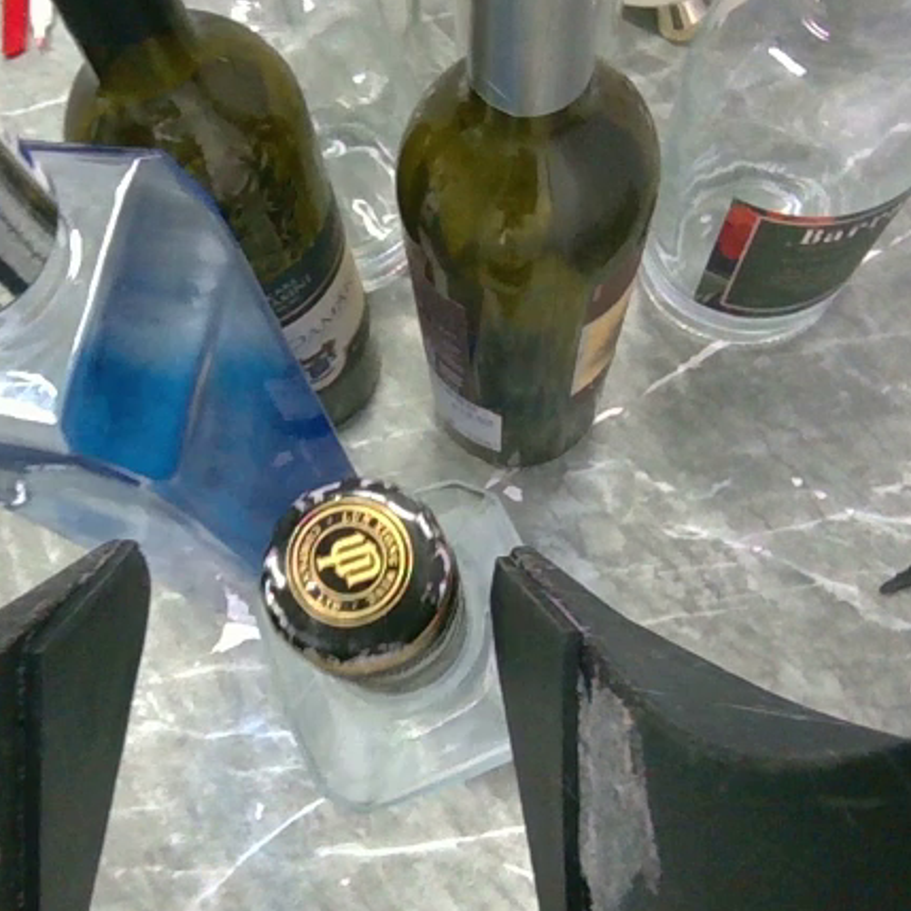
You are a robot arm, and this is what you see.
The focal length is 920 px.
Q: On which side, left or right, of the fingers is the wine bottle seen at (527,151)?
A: For the wine bottle seen at (527,151), it's right.
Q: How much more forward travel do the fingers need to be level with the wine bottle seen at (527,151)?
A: 4.7in along the approach axis.
